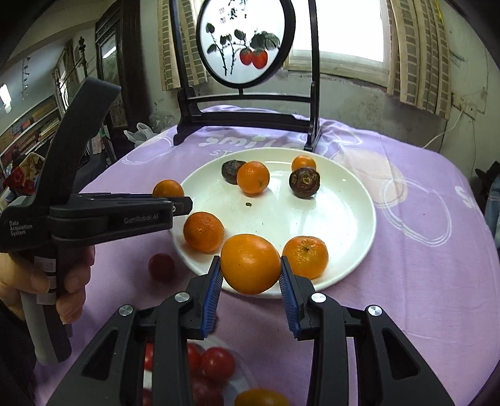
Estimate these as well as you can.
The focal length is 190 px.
Tell me how wide the orange fruit at (250, 262) is. Answer: 3 centimetres
I'd like to know which is nearer the camera: the white oval plate at (339, 216) or the red tomato at (217, 361). Answer: the red tomato
Depth estimate for the orange fruit at (250, 262), please. Answer: 10 centimetres
